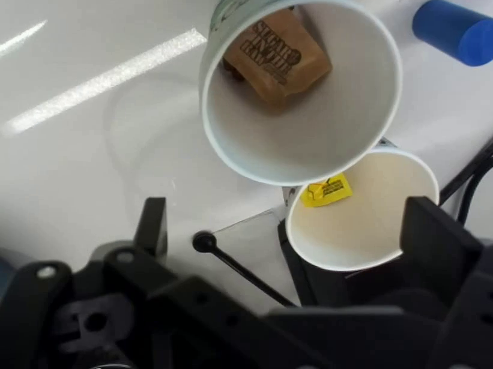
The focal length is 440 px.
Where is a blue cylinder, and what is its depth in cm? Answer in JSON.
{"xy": [457, 32], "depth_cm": 26.5}
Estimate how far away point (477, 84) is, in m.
0.339
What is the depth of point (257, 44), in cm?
26.6
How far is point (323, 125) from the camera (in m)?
0.233
